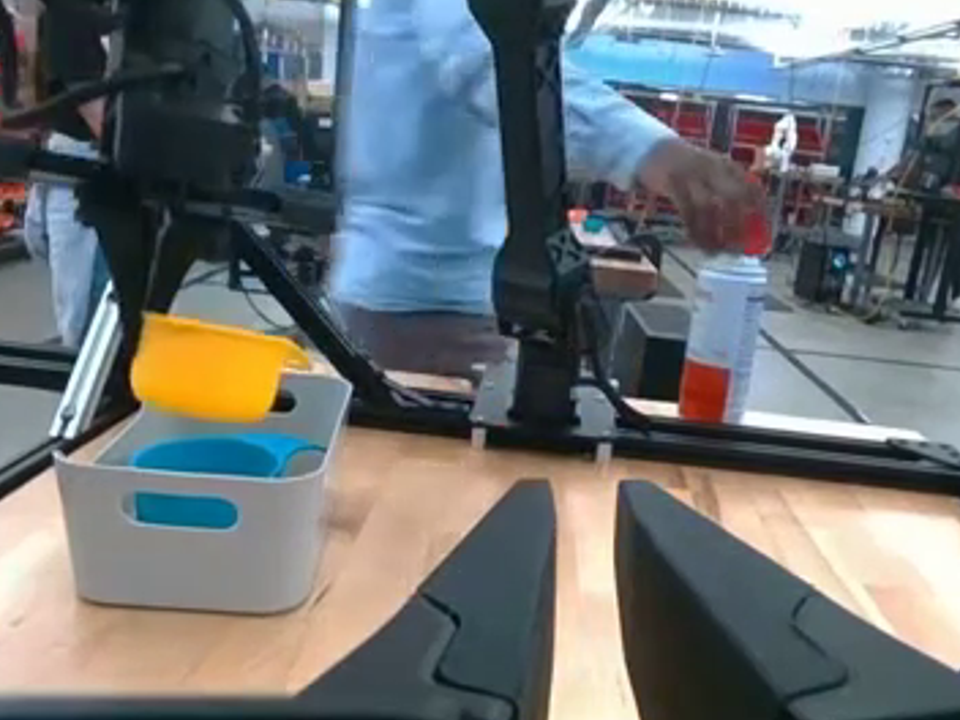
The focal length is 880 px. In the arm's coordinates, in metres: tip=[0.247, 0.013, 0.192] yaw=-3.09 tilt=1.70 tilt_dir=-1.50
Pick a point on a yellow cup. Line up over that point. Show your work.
Yellow cup: pixel (211, 364)
Where the gripper would land: below the picture
Error right in the picture ≈ -0.153 m
Error up in the picture ≈ 0.331 m
Picture right, in the arm's axes = (cos(yaw), sin(yaw)) = (cos(-3.09), sin(-3.09)) = (-0.999, -0.052)
Picture up, in the arm's axes = (-sin(yaw), cos(yaw)) = (0.052, -0.999)
Move = error right × picture right + error up × picture up = -0.153 × (-0.999, -0.052) + 0.331 × (0.052, -0.999) = (0.170, -0.323) m
New position = tip + move = (0.247, 0.013) + (0.170, -0.323) = (0.417, -0.310) m
Length of the move = √(0.170² + (-0.323)²) = 0.365 m
Lined up before moving (within 0.02 m)? 0.365 ≥ 0.02, so no
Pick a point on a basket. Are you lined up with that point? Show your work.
Basket: pixel (200, 533)
Where the gripper would land: below the picture
Error right in the picture ≈ -0.148 m
Error up in the picture ≈ 0.303 m
Picture right, in the arm's axes = (cos(yaw), sin(yaw)) = (cos(-3.09), sin(-3.09)) = (-0.999, -0.052)
Picture up, in the arm's axes = (-sin(yaw), cos(yaw)) = (0.052, -0.999)
Move = error right × picture right + error up × picture up = -0.148 × (-0.999, -0.052) + 0.303 × (0.052, -0.999) = (0.164, -0.295) m
New position = tip + move = (0.247, 0.013) + (0.164, -0.295) = (0.411, -0.282) m
Length of the move = √(0.164² + (-0.295)²) = 0.338 m
Lined up (within 0.02 m)? 0.338 ≥ 0.02, so no
